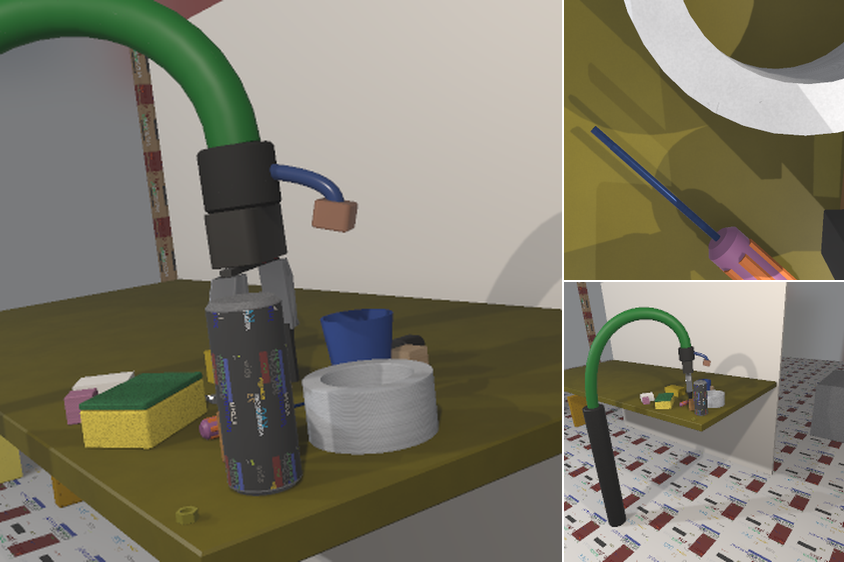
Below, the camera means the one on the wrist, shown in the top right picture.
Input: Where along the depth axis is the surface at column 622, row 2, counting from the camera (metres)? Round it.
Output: 0.16 metres
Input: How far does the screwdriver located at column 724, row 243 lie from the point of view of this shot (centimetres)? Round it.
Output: 17 centimetres
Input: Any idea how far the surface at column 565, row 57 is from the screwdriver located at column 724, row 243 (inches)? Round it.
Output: 4 inches
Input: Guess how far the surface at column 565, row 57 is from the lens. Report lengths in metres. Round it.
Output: 0.16 metres
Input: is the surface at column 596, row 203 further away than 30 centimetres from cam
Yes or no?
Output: no
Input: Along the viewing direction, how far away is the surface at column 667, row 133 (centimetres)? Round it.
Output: 17 centimetres
